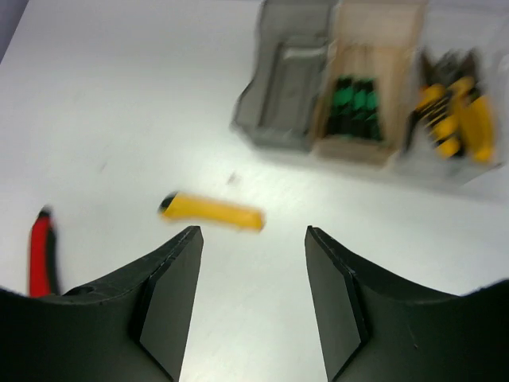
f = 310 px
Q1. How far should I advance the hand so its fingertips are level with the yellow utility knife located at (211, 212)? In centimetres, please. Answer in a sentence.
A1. The forward offset of the yellow utility knife located at (211, 212) from the gripper's fingertips along the approach axis is 13.6 cm.

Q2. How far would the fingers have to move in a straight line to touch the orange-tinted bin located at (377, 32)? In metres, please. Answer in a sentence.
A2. The orange-tinted bin located at (377, 32) sits 0.315 m from the gripper's fingertips.

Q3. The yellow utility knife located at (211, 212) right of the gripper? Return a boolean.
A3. false

